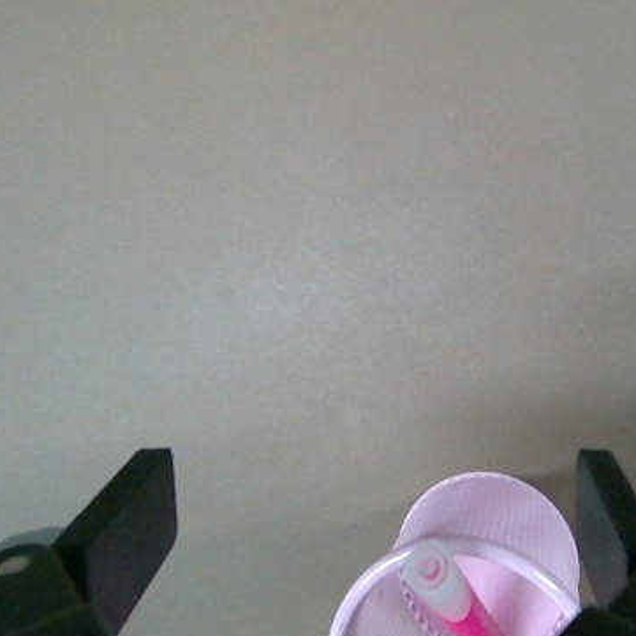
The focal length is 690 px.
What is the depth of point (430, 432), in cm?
32.0
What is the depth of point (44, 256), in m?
0.361
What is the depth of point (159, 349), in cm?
34.6
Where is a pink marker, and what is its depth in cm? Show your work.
Location: (436, 582)
Edge pixels: (434, 613), (471, 589)
Size in pixels = sqrt((471 - 434)^2 + (613 - 589)^2) = 44 px
Real size ≈ 1.4 cm
Depth = focal length * real size / size in pixels = 690 * 1.4 / 44 = 22.0 cm
